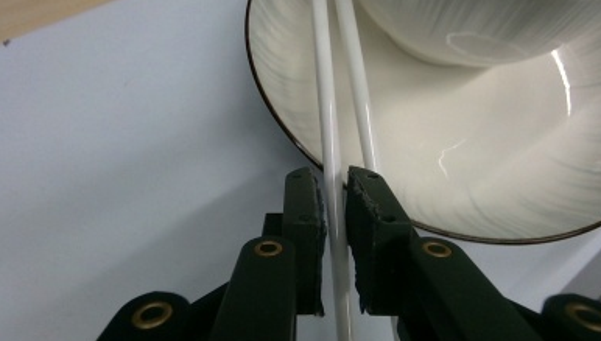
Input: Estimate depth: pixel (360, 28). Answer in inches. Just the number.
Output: 6.8
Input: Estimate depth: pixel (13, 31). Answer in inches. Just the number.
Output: 6.8
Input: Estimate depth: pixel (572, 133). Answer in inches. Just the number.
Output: 6.0
